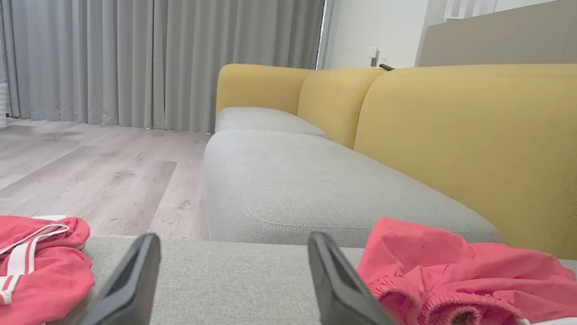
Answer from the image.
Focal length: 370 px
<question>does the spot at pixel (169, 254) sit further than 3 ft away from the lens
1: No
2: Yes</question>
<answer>1: No</answer>
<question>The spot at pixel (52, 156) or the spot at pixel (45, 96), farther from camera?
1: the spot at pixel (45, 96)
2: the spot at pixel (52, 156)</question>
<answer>1: the spot at pixel (45, 96)</answer>
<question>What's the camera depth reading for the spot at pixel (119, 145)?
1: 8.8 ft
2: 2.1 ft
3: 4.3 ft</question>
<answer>1: 8.8 ft</answer>
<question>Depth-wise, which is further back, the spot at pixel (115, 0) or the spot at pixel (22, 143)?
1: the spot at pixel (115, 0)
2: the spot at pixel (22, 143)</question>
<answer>1: the spot at pixel (115, 0)</answer>
